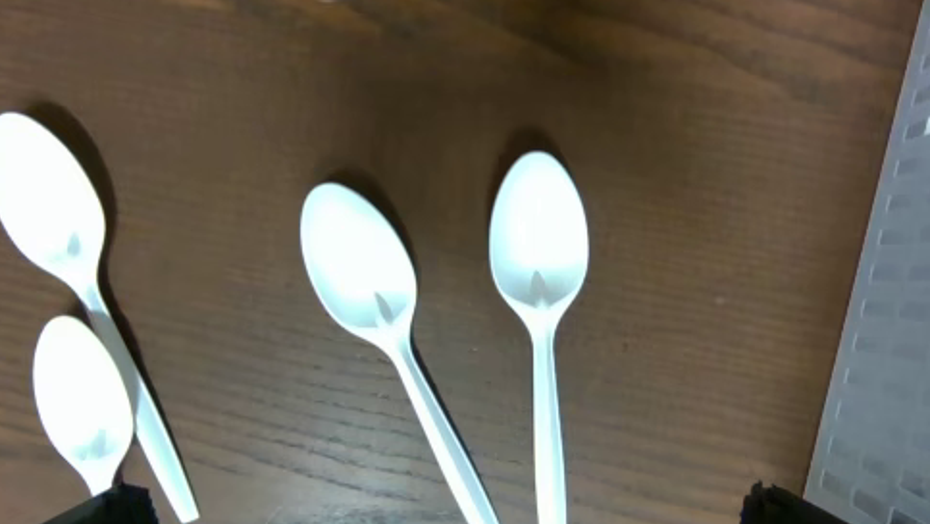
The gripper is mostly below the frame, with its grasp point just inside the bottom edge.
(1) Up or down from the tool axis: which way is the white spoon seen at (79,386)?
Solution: down
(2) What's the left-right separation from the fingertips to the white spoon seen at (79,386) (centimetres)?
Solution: left by 13.8
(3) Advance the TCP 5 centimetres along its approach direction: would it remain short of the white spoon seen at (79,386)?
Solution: Yes
